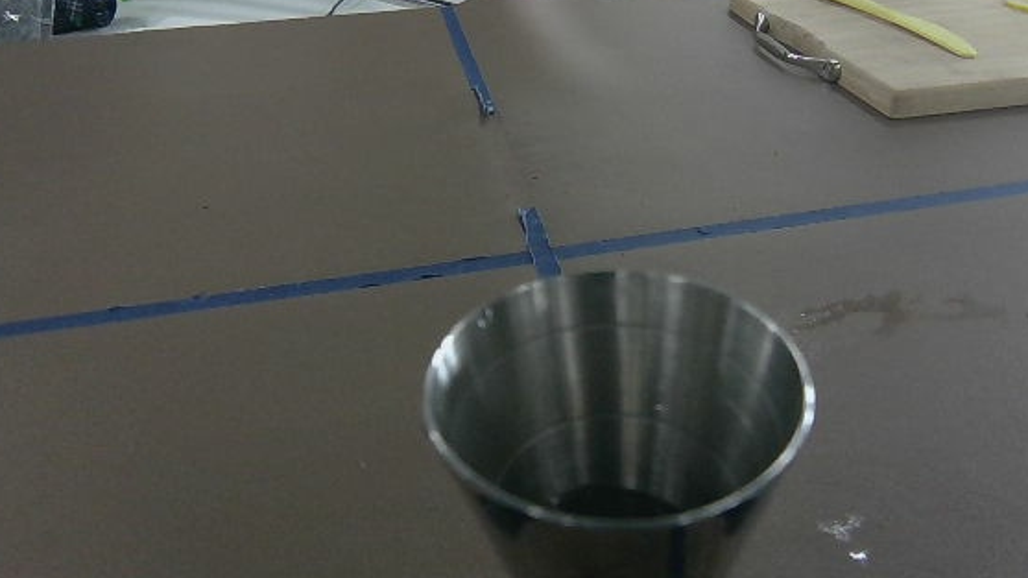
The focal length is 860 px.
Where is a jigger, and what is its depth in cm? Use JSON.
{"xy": [621, 418], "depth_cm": 20.9}
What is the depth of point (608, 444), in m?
0.210
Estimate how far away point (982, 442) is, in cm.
25.7
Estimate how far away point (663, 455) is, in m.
0.208
